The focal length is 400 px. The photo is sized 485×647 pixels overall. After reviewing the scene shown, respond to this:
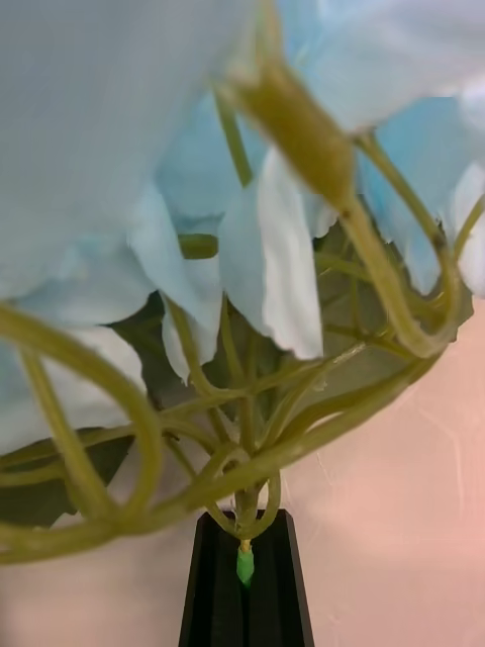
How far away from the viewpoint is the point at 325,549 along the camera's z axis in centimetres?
10.5

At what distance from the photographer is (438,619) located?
10.9cm

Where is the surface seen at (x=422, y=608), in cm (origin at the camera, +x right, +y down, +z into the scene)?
(5.1, 7.9, 10.9)

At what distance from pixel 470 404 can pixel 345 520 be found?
0.045 meters

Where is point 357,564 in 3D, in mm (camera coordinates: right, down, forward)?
(32, 65, 106)

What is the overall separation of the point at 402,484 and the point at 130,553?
7.4 centimetres

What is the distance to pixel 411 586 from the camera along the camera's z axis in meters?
0.108

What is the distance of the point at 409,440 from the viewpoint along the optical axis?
105mm

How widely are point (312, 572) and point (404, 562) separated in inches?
1.01

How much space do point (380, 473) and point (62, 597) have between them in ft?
0.292

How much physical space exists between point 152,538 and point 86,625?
29 millimetres

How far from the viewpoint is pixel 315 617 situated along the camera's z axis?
107mm

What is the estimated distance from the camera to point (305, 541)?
105 mm

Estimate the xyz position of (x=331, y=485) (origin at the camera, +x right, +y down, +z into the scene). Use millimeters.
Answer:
(25, 42, 104)

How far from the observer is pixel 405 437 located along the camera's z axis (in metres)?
0.105

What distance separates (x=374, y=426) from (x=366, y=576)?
0.042 m

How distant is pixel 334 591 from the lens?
0.107 meters

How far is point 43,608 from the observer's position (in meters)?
0.101
